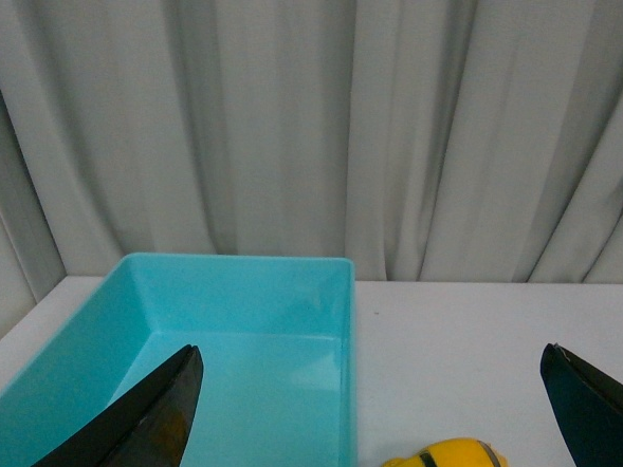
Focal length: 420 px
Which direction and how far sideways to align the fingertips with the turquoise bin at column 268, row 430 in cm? 6.2 centimetres left
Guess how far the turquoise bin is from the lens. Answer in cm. 37.6 centimetres
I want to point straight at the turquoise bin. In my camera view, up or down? down
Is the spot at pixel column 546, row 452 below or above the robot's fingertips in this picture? below
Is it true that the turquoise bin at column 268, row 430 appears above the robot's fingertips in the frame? no
